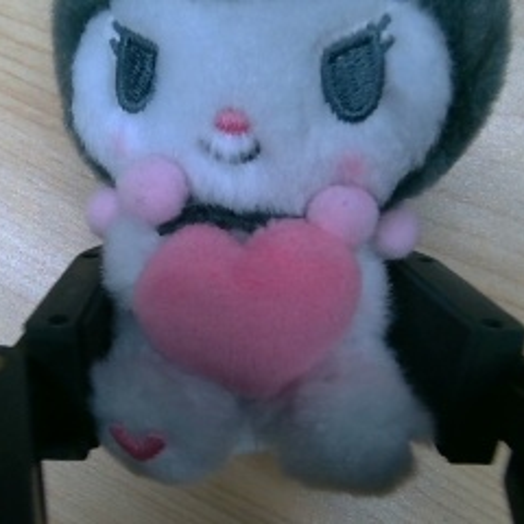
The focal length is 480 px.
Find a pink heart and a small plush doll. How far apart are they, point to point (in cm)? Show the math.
Pink heart: pixel (245, 306), depth ~ 5.8 cm
Small plush doll: pixel (271, 114), depth ~ 5.9 cm
Difference in the image plane ~ 2.4 cm
Depth difference = 5.9 - 5.8 = 0.1 cm
Straight-line distance = sqrt(difference in the image plane**2 + depth difference**2) = sqrt(2.4**2 + 0.1**2) = 2.4 cm
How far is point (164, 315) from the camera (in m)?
0.060
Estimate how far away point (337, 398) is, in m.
0.063
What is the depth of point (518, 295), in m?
0.111
